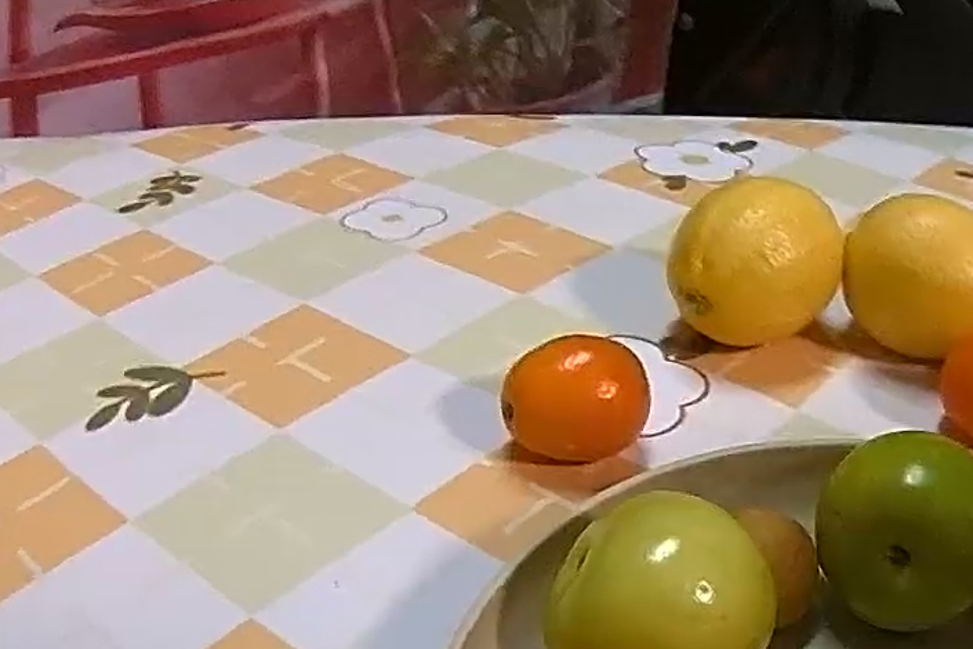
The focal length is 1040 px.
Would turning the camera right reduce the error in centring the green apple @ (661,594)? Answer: yes
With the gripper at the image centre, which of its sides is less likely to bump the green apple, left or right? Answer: left
